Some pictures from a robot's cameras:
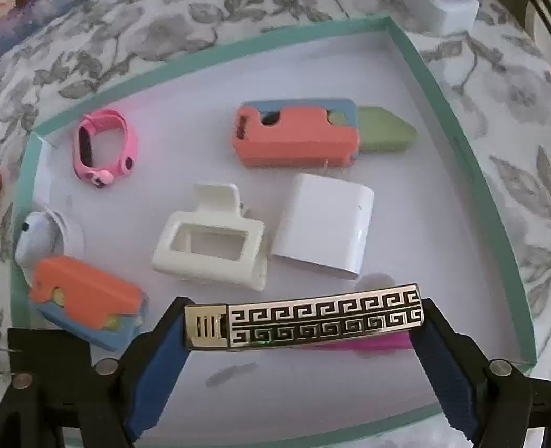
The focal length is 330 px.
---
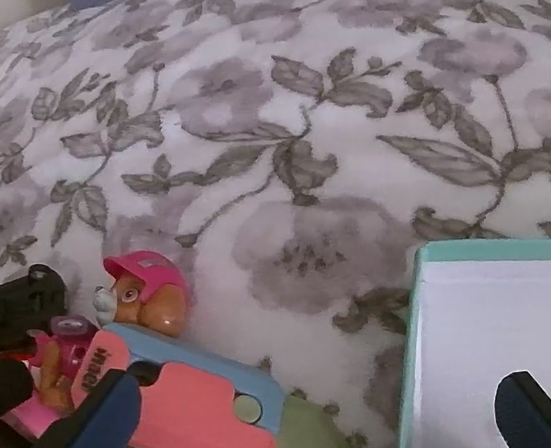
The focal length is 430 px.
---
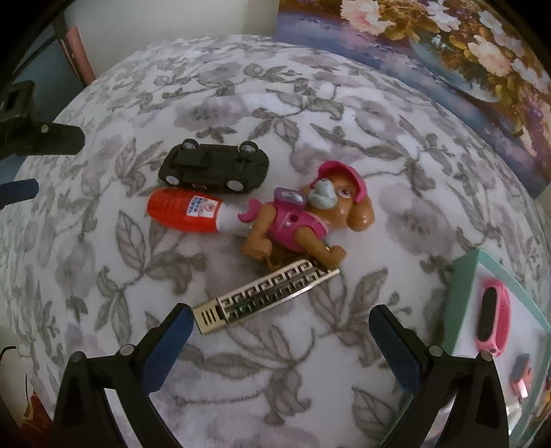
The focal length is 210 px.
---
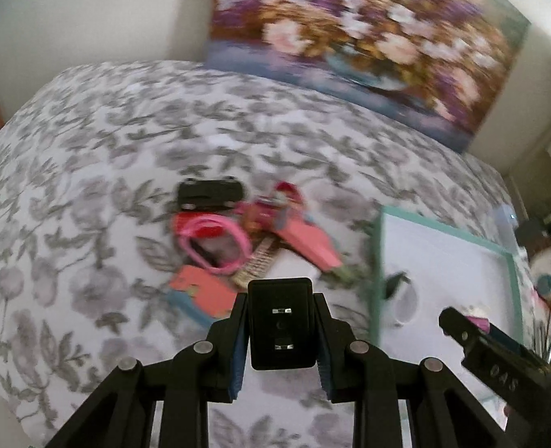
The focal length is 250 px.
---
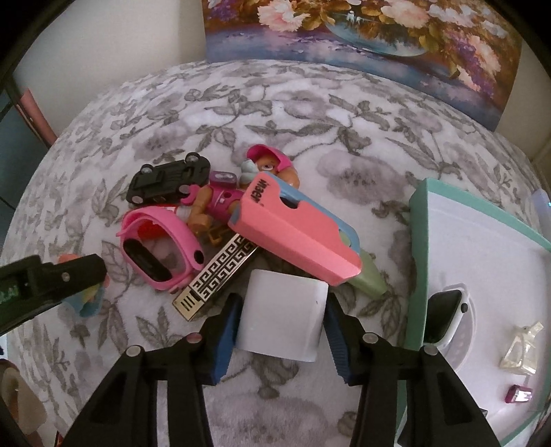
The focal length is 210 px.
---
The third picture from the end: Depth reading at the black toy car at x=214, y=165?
124 millimeters
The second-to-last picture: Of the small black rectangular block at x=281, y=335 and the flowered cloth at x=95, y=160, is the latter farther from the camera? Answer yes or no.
yes
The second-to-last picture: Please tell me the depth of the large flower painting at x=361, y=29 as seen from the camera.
327 millimeters
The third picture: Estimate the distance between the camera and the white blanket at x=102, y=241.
129 millimeters
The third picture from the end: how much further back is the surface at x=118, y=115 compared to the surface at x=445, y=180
33 millimeters
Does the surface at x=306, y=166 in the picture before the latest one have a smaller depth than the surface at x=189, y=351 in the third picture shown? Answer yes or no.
no
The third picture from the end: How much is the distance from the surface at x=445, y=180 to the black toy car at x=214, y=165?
206 millimeters
